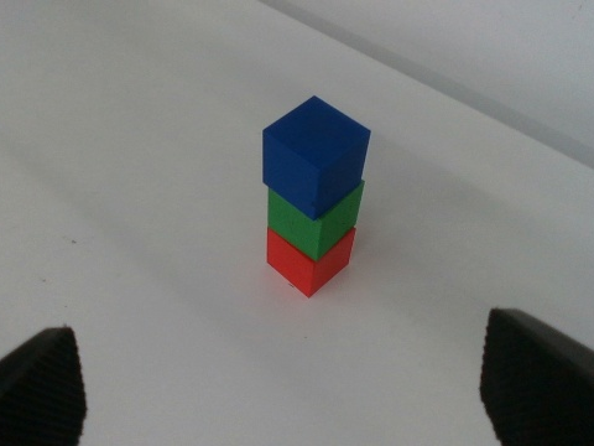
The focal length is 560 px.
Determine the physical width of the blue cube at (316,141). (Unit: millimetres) 72 mm
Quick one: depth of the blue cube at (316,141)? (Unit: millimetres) 350 mm
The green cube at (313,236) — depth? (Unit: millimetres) 390 mm
